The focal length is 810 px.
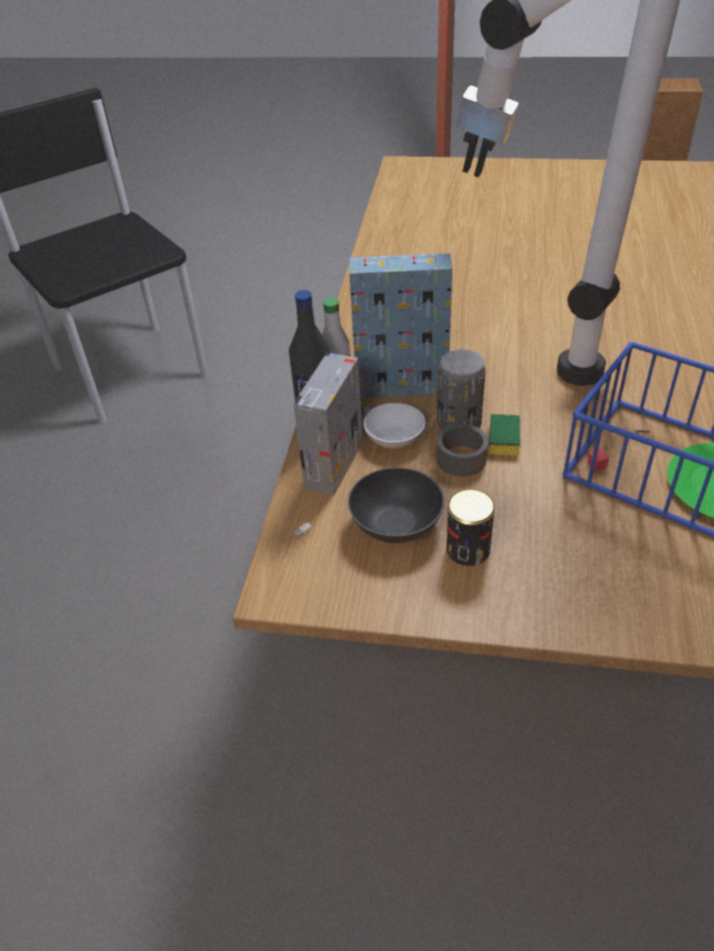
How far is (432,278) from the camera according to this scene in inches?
58.34

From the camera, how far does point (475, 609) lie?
1.270 metres

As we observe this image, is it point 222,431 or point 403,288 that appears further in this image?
point 222,431

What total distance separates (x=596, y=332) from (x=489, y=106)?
476 millimetres

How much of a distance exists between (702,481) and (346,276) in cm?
101.4

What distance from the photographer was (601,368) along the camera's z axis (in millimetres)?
1653

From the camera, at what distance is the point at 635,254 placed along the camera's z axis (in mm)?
2047

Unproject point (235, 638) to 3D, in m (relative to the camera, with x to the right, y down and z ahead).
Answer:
(-0.299, 0.402, 1.987)

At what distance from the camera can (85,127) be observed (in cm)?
247.2

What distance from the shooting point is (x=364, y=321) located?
154.6 cm

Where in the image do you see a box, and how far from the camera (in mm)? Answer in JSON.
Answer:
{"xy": [401, 321], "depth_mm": 1546}

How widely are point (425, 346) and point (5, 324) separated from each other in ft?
7.003

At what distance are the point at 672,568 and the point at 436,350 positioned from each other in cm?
60.4

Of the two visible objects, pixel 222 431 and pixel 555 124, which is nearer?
pixel 222 431

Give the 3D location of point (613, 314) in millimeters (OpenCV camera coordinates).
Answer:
(588, -370, 1854)

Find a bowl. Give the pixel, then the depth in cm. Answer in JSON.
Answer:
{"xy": [396, 504], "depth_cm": 143.7}

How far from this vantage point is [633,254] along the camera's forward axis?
6.718 feet

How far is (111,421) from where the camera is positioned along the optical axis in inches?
103.54

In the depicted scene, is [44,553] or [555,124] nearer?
[44,553]
